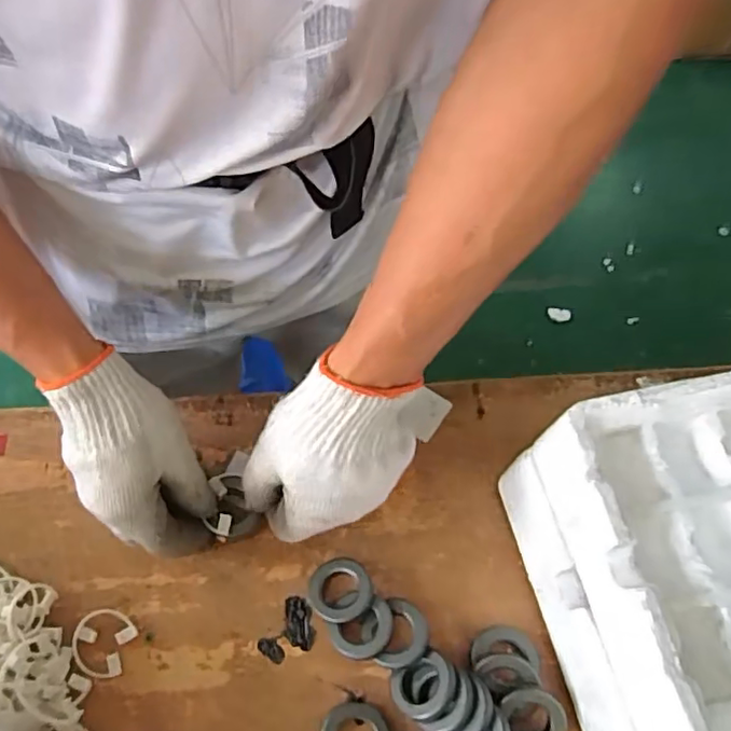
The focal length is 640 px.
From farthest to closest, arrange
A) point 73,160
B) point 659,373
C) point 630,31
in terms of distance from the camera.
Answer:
point 659,373
point 73,160
point 630,31

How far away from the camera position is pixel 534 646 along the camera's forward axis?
437 millimetres

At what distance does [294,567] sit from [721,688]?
257 mm

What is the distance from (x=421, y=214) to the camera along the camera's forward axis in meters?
0.328

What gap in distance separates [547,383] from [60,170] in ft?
1.279

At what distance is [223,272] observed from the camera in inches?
16.50

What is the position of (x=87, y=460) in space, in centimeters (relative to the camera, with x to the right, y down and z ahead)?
(-17.0, 5.8, 36.0)

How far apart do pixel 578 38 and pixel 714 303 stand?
148.1cm

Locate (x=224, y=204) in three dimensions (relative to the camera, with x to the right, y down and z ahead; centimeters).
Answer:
(-8.2, -8.8, 35.5)

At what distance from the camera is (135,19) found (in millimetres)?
247

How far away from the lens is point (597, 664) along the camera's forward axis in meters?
0.388

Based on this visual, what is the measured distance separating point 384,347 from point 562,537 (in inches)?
6.88

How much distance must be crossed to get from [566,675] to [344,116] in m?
0.361

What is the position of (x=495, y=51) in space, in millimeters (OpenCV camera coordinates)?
(51, -132, 297)

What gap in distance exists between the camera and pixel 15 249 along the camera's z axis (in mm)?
342

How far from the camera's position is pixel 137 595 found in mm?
419

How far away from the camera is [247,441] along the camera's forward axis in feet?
1.577

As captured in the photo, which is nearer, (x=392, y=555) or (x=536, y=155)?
(x=536, y=155)

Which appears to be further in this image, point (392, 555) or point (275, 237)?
point (392, 555)

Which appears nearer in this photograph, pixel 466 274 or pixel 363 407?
pixel 466 274

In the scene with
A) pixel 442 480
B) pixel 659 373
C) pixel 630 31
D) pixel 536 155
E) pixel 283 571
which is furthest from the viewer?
pixel 659 373

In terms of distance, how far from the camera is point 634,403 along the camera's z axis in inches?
15.51

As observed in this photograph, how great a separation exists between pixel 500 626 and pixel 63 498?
0.327 metres
